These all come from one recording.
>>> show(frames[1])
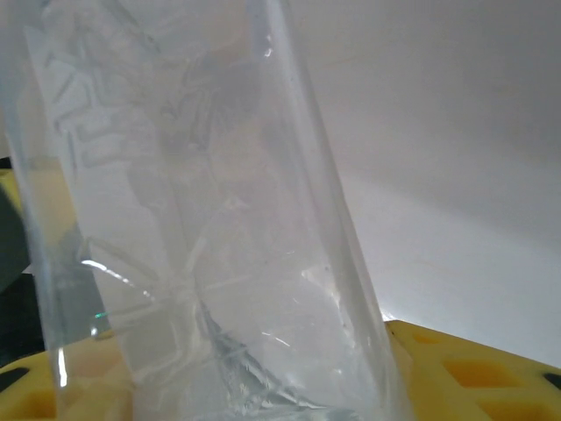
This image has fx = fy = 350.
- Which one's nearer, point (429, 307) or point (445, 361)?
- Point (445, 361).
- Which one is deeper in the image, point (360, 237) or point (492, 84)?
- Point (360, 237).
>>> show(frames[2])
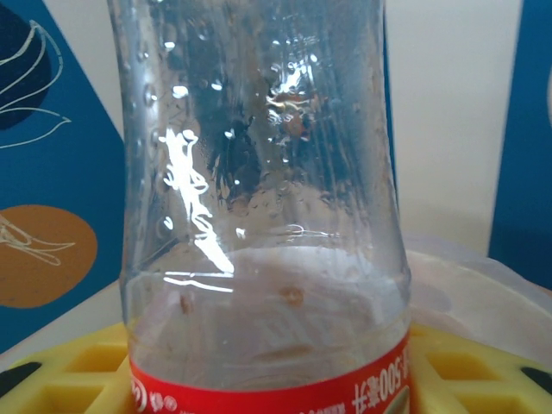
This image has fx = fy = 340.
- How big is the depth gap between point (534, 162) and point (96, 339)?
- Approximately 9.1 in.
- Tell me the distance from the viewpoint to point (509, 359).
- Approximately 2.6 in.
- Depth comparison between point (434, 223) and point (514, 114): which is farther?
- Point (434, 223).
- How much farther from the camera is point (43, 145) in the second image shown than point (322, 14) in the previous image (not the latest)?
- 7.5 in.
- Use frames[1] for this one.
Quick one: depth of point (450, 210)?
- Approximately 8.2 in.
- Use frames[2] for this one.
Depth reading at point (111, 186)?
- Approximately 20.3 in.
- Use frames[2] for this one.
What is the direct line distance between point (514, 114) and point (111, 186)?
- Approximately 20.2 in.
